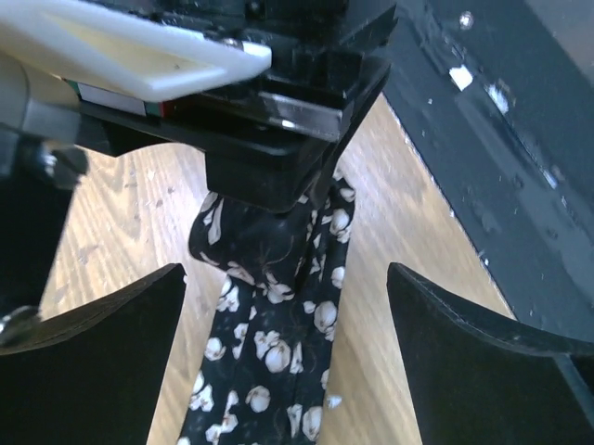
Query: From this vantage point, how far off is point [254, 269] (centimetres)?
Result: Around 15.1 centimetres.
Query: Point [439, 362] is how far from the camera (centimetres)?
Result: Around 9.5 centimetres.
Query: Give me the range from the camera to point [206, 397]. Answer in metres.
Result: Around 0.200 metres.
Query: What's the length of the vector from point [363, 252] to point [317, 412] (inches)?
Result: Around 3.6 inches.
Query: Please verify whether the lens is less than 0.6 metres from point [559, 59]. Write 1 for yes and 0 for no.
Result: 1
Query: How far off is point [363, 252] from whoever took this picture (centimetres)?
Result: Around 21.8 centimetres.
